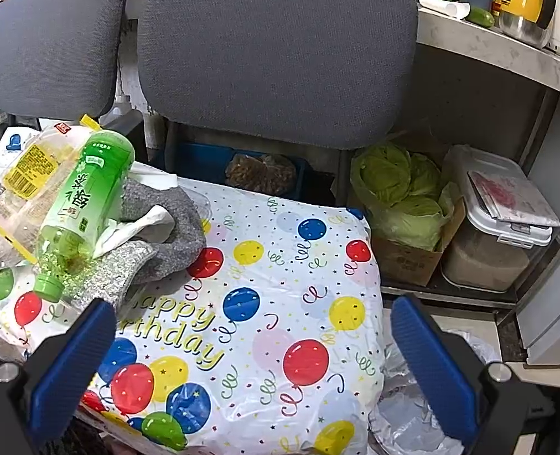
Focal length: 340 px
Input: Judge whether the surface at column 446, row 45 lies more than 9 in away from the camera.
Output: Yes
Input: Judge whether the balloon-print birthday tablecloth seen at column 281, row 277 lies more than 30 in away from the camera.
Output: No
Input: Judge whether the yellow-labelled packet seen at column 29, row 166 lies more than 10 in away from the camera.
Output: Yes
